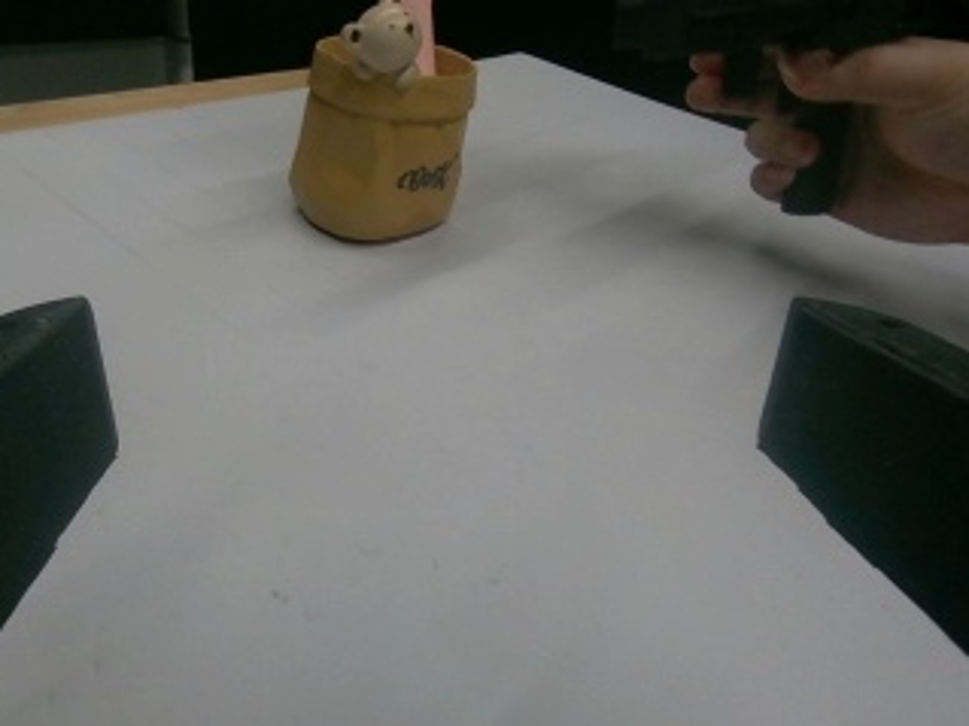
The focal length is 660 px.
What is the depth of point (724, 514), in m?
0.21
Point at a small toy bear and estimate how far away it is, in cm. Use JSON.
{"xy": [384, 37], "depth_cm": 25.6}
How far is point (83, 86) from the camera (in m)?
1.61
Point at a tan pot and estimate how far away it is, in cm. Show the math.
Pixel: (375, 174)
Edge pixels: (363, 242), (392, 81)
Size in the image = √((392 - 363)² + (242 - 81)²) = 164 px
Real size ≈ 7.2 cm
Depth = focal length × real size / size in the image = 660 × 7.2 / 164 = 29.0 cm
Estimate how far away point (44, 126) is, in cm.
38.2
